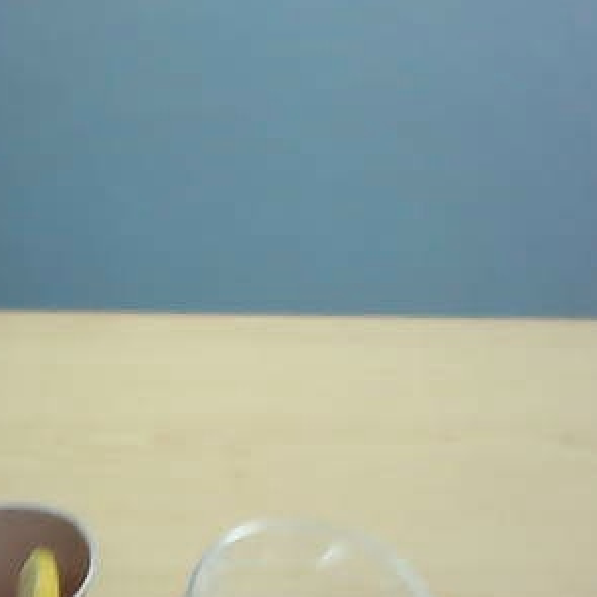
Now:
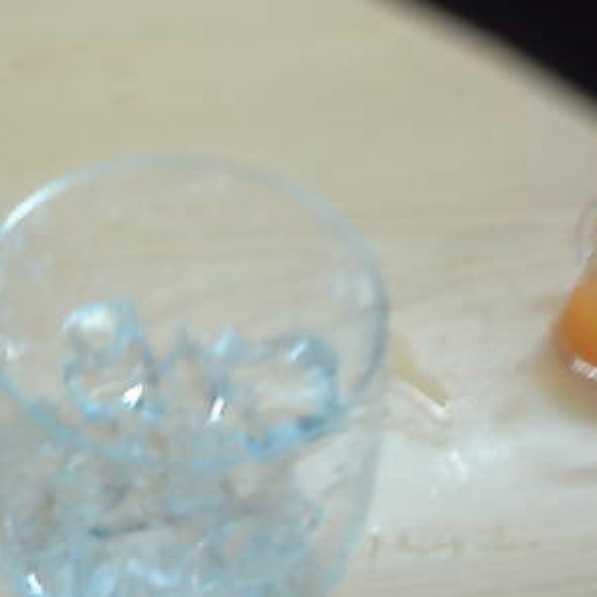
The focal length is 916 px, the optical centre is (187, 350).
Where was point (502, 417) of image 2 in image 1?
out of view
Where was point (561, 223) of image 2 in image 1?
out of view
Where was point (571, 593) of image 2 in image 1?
out of view
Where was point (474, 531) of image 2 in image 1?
out of view
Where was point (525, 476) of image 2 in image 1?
out of view
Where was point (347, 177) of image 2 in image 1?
[422, 573]
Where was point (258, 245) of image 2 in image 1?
out of view
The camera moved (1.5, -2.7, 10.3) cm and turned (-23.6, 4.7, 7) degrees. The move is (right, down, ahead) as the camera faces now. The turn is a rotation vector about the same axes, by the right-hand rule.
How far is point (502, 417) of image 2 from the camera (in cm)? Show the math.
Match in image 1: out of view, so can't triangulate
Depth ≈ 37.5 cm
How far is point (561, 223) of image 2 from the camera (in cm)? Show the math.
Match in image 1: out of view, so can't triangulate
Depth ≈ 45.1 cm
